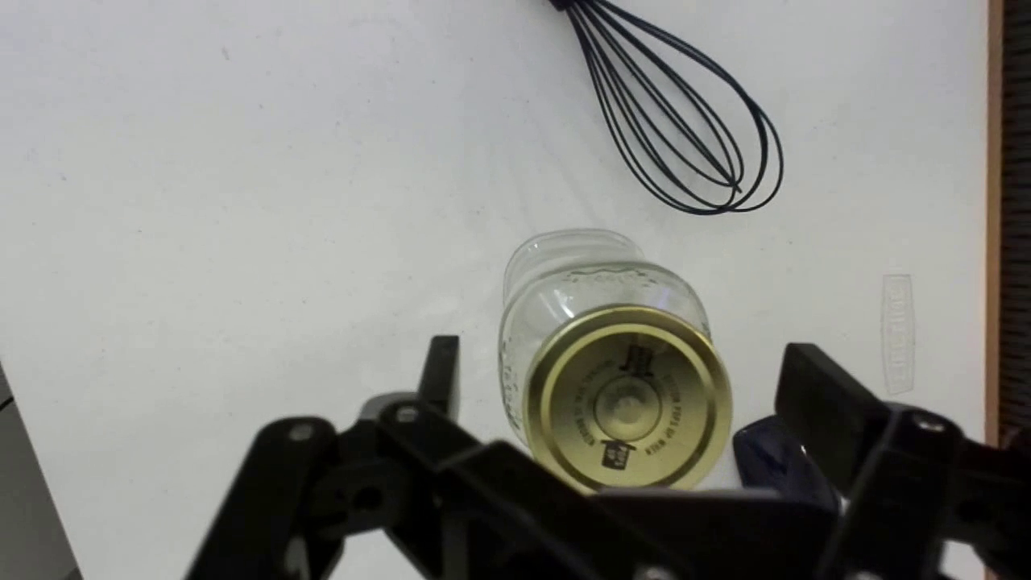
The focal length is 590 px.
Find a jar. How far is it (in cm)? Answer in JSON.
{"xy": [610, 367], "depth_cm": 18.2}
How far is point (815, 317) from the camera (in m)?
0.36
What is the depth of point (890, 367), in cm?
36.4
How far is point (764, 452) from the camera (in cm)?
36.5
